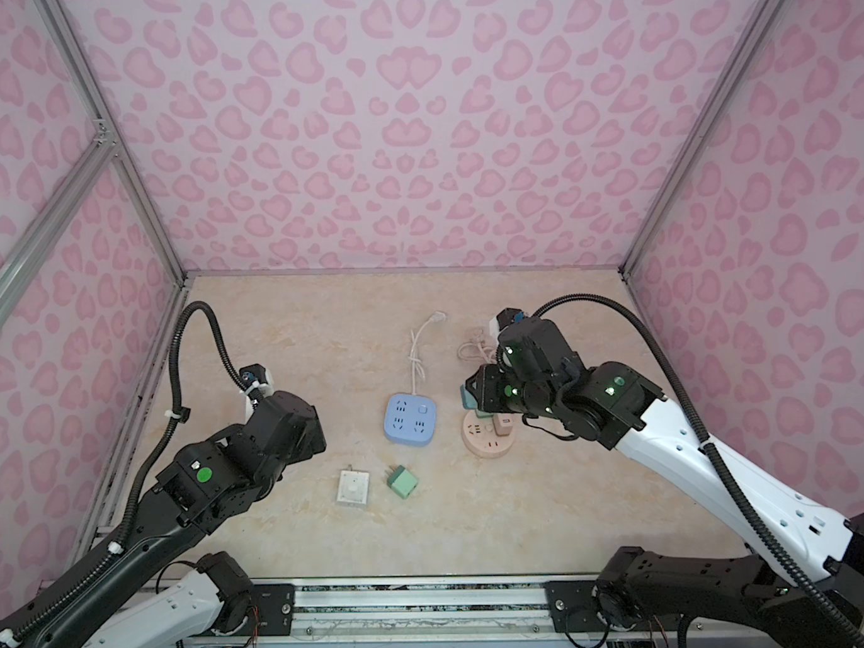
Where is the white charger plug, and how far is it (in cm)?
(352, 484), 85.3 cm
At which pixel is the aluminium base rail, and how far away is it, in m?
(443, 614), 0.759 m
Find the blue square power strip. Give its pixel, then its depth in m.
(412, 419), 0.935 m
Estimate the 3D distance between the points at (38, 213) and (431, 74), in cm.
73.2
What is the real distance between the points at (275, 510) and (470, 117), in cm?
85.0
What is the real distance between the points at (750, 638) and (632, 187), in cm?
86.7
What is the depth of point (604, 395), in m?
0.49
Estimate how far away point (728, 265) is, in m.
0.93
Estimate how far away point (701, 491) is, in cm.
44.3
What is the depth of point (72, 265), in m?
0.87
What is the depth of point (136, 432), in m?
0.98
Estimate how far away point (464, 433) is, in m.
0.92
